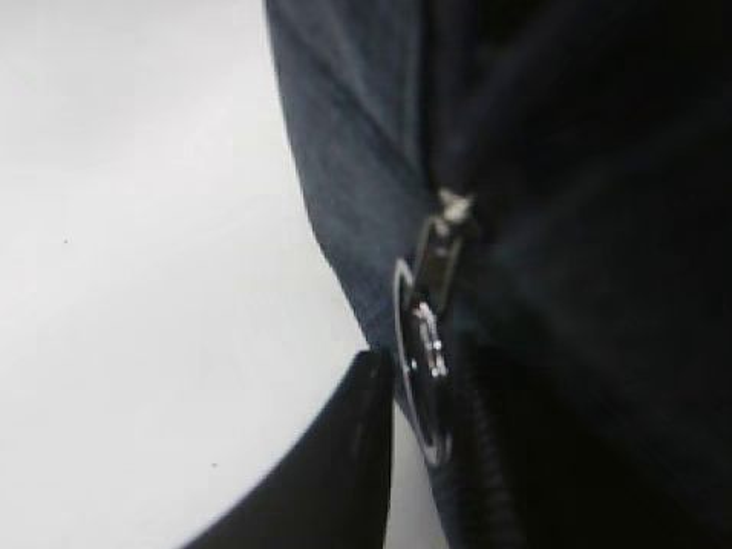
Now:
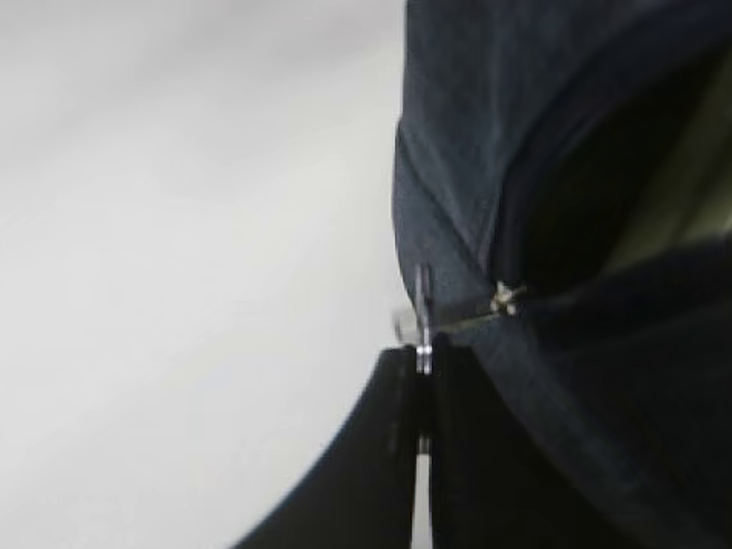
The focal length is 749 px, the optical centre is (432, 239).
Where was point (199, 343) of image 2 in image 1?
[51, 342]
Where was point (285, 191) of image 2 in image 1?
[165, 142]
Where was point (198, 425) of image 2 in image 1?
[48, 453]
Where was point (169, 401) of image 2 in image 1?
[8, 423]
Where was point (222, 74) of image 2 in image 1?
[82, 3]
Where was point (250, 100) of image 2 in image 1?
[118, 33]
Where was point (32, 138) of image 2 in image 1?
out of view
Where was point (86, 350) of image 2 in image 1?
out of view
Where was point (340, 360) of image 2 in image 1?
[243, 351]
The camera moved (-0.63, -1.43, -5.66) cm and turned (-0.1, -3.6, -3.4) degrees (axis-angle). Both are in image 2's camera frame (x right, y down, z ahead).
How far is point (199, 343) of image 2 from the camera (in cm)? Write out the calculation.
In image 1: (51, 342)
Lens distortion: small
Without the rotation = (51, 342) rotated by (0.1, 3.6, 3.4) degrees = (103, 317)
Disparity in x = 103 - 199 = -96 px
Pixels from centre = 103 - 432 = -329 px
Depth = (focal length * move right - pixels from centre * move ahead) / disparity = (749 * (-0.63) - (-329) * (-5.66)) / (-96) = (-471.87 - 1862.14) / (-96) = -2334.01 / (-96) = 24.3 cm
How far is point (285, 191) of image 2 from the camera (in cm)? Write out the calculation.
In image 1: (165, 142)
Lens distortion: small
Without the rotation = (165, 142) rotated by (0.1, 3.6, 3.4) degrees = (223, 129)
Disparity in x = 223 - 285 = -62 px
Pixels from centre = 223 - 432 = -209 px
Depth = (focal length * move right - pixels from centre * move ahead) / disparity = (749 * (-0.63) - (-209) * (-5.66)) / (-62) = (-471.87 - 1182.94) / (-62) = -1654.81 / (-62) = 26.7 cm
